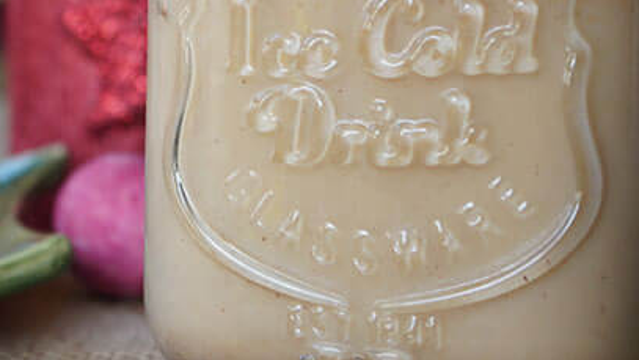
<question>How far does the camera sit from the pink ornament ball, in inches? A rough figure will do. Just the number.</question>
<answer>18</answer>
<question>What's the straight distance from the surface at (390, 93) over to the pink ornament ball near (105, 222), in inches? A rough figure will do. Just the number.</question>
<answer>4</answer>
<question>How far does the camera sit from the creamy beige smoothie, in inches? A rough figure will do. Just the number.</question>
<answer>15</answer>
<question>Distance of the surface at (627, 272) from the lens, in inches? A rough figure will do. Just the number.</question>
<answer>15</answer>
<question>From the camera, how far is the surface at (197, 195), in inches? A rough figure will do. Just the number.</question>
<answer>16</answer>
